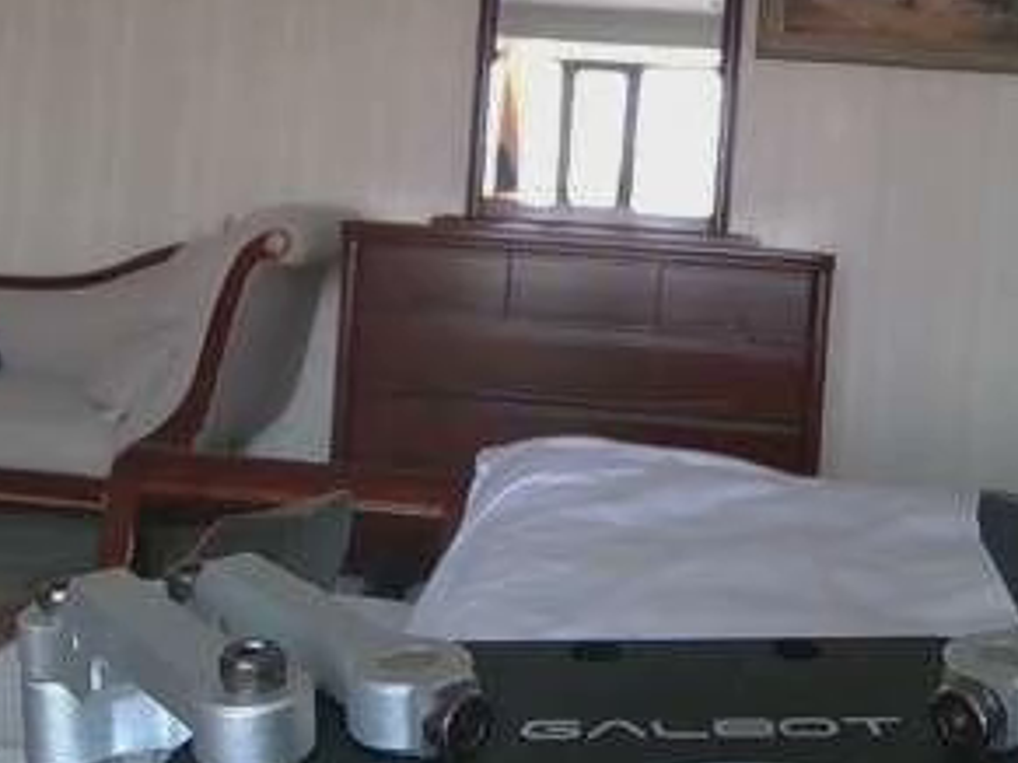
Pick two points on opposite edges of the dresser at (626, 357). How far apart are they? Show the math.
Real size ≈ 114.1 cm
Edge pixels: (341, 342), (823, 369)
Size in the image = √((823 - 341)² + (369 - 342)²) = 483 px
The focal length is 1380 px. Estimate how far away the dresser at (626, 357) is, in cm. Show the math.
Distance = focal length · real size / size in the image = 1380 · 114.1 / 483 = 326.0 cm
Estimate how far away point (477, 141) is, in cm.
369.4
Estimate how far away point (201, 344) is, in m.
3.030
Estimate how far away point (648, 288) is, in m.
3.264
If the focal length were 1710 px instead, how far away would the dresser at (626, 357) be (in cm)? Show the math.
Distance = focal length · real size / size in the image = 1710 · 114.1 / 483 = 404.0 cm
